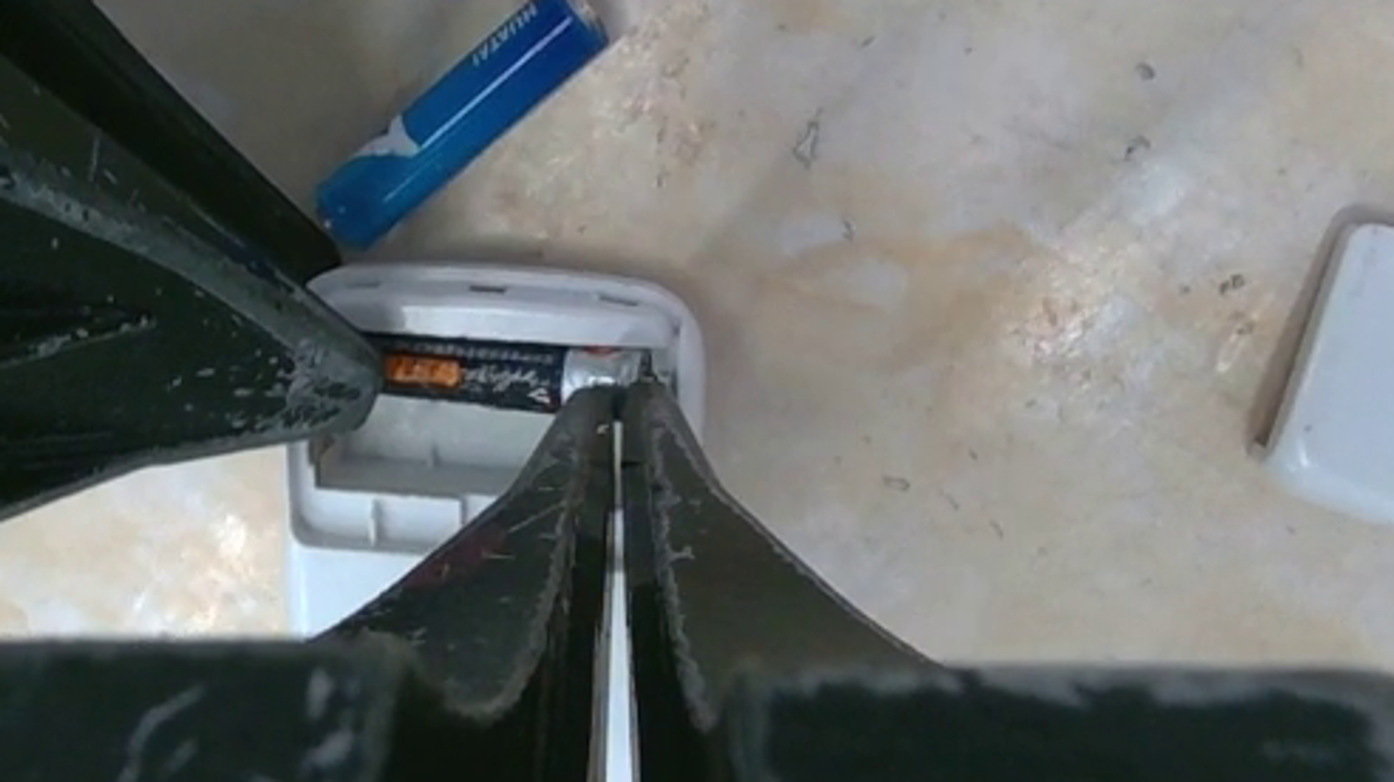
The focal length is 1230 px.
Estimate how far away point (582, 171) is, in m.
0.158
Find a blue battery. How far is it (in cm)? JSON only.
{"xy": [548, 43], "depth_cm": 14.6}
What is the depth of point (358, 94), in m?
0.160
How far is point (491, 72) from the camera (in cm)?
14.8
